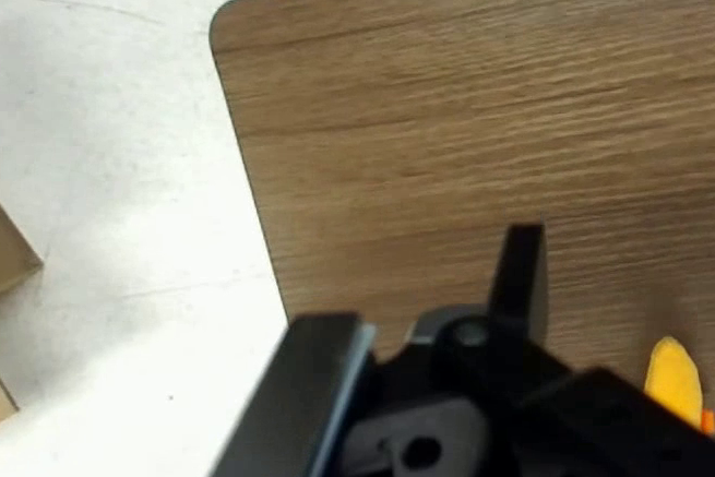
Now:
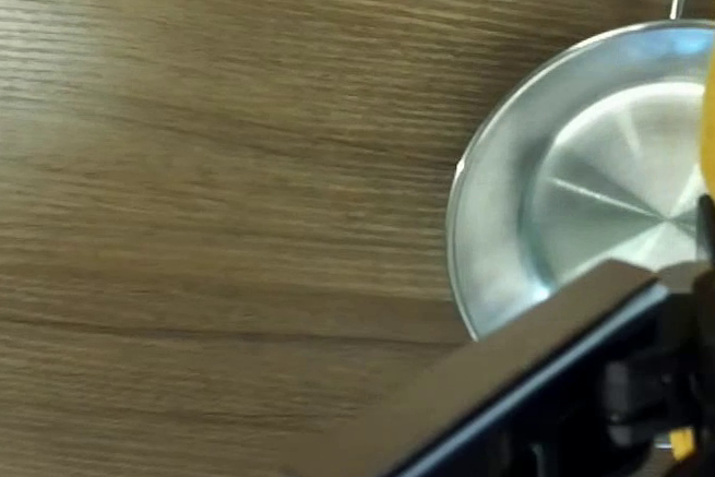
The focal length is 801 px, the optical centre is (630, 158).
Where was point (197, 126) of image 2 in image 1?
out of view
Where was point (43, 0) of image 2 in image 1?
hidden
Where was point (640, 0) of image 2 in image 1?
out of view
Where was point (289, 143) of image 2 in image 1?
out of view
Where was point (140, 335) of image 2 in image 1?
out of view
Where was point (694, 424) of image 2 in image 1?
on the gripper
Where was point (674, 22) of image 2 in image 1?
out of view
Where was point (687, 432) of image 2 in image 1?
on the gripper
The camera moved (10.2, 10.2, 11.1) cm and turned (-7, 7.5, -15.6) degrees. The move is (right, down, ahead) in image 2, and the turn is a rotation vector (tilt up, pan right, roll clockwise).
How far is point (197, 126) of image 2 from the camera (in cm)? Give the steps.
Same point in image 1: out of view, so can't triangulate
Estimated depth ≈ 25.2 cm
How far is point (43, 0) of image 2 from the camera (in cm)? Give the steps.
Same point in image 1: hidden, so can't triangulate
Estimated depth ≈ 24.0 cm
